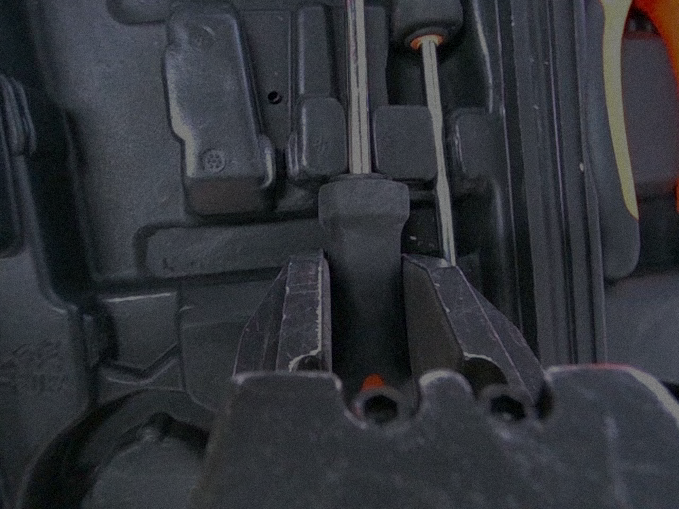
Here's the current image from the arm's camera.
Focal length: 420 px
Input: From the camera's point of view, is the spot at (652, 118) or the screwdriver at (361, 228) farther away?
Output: That would be the spot at (652, 118).
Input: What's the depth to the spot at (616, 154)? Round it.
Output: It's 0.11 m away.
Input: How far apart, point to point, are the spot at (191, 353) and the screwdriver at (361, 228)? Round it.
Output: They're about 0.05 m apart.
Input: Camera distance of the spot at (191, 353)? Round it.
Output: Depth: 0.10 m.
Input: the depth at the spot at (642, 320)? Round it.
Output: Its depth is about 0.11 m.
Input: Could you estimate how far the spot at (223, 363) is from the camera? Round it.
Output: I'd estimate 0.10 m.
